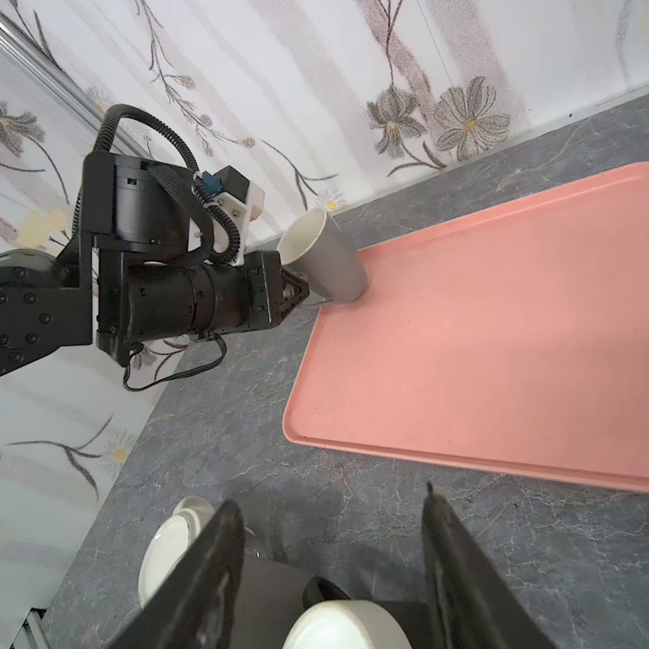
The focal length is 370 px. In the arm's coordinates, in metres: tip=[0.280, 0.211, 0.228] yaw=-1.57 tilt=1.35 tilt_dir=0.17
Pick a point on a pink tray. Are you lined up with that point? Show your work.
Pink tray: at (527, 350)
Spot straight below the gripper: (562, 635)
Error right in the picture: about 0.052 m (measured in the arm's xy plane; from this camera angle, the point appears left of the landing spot)
Error up in the picture: about 0.171 m
Picture right, in the arm's axes = (cos(yaw), sin(yaw)) = (cos(-1.57), sin(-1.57)) = (0.001, -1.000)
Picture up, in the arm's axes = (-sin(yaw), cos(yaw)) = (1.000, 0.001)
Move = error right * picture right + error up * picture up = 0.052 * (0.001, -1.000) + 0.171 * (1.000, 0.001) = (0.171, -0.052) m
New position = tip + move = (0.280, 0.211) + (0.171, -0.052) = (0.451, 0.159) m
Length of the move = sqrt(0.171^2 + (-0.052)^2) = 0.179 m
Lined up (within 0.02 m)? 0.179 >= 0.02, so no
